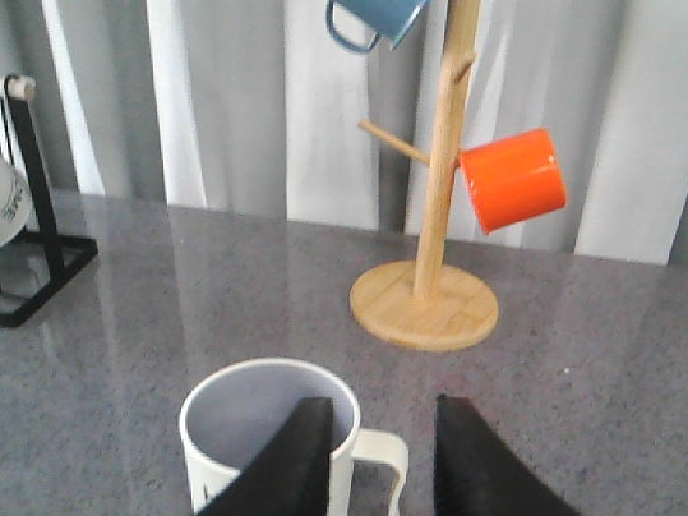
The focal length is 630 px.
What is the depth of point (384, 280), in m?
0.571
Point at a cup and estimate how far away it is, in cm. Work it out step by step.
Position in the image: (515, 182)
Endpoints: (470, 194), (556, 165)
Apparent size = √((556 − 470)² + (194 − 165)²) = 91 px
True size ≈ 6.6 cm
Depth = focal length × true size / apparent size = 630 × 6.6 / 91 = 45.7 cm
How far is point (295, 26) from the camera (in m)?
0.593
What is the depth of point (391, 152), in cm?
66.1
